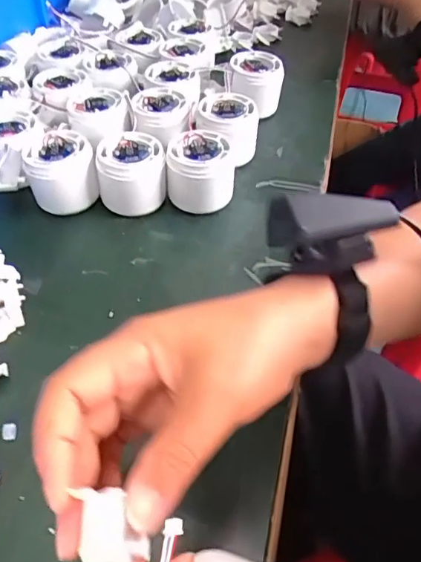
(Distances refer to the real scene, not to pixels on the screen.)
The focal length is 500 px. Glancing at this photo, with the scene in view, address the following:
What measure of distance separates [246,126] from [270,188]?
61 millimetres

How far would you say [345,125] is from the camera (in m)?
1.45

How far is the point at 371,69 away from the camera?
2.03 metres

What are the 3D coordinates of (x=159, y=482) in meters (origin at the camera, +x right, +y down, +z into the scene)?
(-0.020, 0.078, 0.194)

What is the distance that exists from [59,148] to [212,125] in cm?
13.5

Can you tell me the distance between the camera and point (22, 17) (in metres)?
0.58

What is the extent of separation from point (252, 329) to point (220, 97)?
32.1 cm

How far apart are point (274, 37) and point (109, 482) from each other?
64.7 cm

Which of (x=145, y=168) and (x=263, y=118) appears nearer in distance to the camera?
(x=145, y=168)

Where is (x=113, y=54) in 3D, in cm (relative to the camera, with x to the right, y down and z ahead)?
(-10.5, -24.4, 53.0)

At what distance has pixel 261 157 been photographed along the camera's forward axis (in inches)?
19.80

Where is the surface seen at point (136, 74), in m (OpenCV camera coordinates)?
(-0.079, -0.220, 0.526)

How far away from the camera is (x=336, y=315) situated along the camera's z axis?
0.27 metres

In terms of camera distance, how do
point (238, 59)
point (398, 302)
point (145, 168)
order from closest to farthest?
point (398, 302) < point (145, 168) < point (238, 59)

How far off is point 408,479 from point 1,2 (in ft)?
2.12

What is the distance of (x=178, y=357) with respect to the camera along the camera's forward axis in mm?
217

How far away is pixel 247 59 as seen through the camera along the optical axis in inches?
20.70

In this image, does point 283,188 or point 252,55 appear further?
point 252,55

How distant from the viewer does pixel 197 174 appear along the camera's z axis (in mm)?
402

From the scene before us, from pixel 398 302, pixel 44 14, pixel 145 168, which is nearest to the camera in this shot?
pixel 398 302

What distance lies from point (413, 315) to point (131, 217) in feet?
0.79

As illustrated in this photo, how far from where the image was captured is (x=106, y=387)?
0.21 meters

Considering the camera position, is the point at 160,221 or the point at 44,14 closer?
the point at 160,221
